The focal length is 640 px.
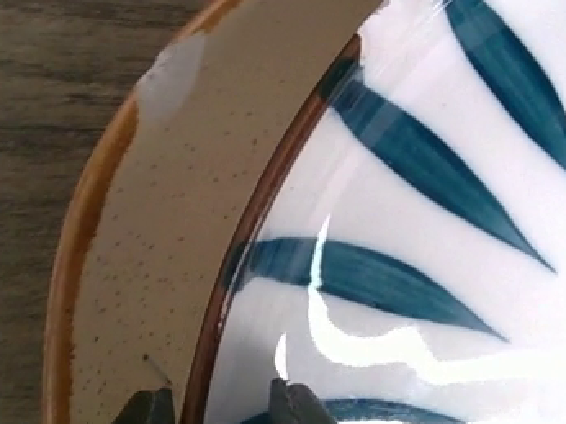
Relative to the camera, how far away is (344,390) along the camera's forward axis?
0.327ft

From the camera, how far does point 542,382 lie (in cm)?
11.2

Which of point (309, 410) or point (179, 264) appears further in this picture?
point (179, 264)

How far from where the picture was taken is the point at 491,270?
0.106 metres

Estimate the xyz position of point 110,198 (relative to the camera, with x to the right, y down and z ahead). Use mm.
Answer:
(-32, -2, 118)

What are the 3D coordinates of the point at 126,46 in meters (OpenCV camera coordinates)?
(-0.031, -0.032, 0.122)

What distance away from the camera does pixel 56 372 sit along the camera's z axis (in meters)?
0.119

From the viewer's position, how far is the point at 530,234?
108mm

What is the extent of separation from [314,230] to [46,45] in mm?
65

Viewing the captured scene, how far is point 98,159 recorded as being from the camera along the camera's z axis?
117 millimetres

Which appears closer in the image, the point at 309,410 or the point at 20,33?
the point at 309,410

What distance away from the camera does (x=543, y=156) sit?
0.348ft

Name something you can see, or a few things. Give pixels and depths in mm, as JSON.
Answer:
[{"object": "striped plate", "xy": [540, 285], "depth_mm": 110}, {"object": "yellow-orange plate", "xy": [162, 220], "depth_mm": 121}]

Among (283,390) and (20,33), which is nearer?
(283,390)

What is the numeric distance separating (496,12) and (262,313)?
57 mm

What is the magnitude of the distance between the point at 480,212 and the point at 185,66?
5.8cm

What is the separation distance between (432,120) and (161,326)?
0.062m

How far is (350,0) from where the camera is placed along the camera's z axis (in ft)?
0.411
